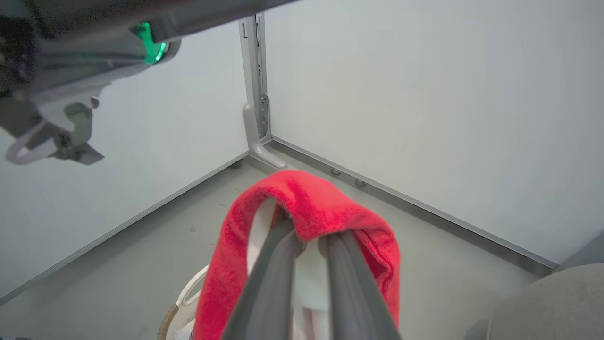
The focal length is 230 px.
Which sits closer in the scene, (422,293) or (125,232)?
(422,293)

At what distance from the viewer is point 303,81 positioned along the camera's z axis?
0.695 meters

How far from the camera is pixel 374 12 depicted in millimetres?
496

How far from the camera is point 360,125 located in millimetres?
651

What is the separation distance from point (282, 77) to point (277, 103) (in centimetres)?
9.7

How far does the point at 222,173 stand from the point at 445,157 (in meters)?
0.698

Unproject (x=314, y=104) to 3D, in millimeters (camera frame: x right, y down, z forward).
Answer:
(40, -202, 711)

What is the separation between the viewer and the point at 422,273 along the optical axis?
570 millimetres

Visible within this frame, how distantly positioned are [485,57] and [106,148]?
0.766 metres

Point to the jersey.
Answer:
(306, 208)

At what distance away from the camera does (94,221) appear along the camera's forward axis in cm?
49.7

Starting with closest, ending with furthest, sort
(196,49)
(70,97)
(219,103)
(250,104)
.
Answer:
(70,97)
(196,49)
(219,103)
(250,104)

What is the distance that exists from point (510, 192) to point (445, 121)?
0.215 m

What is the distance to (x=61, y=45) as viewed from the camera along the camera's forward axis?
0.204 ft

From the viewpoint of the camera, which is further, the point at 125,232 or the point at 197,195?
the point at 197,195

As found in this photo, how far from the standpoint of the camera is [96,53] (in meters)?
0.070

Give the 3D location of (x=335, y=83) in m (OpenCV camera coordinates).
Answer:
(0.093, -0.237, 0.636)

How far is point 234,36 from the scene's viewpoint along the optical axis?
1.919 ft
